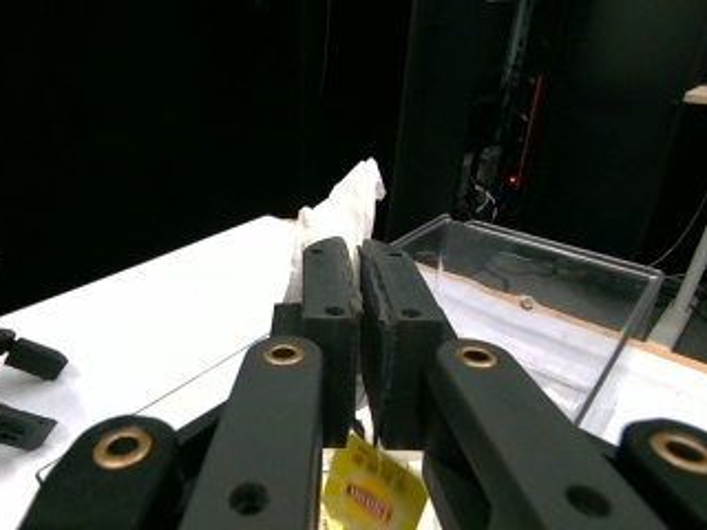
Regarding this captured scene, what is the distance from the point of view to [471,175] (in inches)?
73.49

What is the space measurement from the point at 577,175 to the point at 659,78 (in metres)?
0.405

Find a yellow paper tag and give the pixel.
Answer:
(374, 489)

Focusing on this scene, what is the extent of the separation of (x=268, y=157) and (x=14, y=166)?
0.748 meters

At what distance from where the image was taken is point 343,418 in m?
0.081

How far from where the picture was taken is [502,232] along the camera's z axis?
0.368 metres

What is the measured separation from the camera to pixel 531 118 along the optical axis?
74.95 inches

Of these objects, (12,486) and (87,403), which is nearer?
(12,486)

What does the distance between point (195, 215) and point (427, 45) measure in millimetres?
883

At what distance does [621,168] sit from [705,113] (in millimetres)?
347

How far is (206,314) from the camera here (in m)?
0.460

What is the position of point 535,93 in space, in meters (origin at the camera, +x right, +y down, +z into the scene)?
(0.681, -0.645, 1.863)

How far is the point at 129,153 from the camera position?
1.286 meters

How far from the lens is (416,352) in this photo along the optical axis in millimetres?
80

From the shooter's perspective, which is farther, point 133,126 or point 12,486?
point 133,126

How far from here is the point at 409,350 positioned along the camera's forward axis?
0.080 meters

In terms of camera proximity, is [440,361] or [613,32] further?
[613,32]

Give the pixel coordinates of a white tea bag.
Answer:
(345, 210)

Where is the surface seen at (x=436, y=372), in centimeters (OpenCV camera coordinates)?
(1.2, 1.6, 7.4)
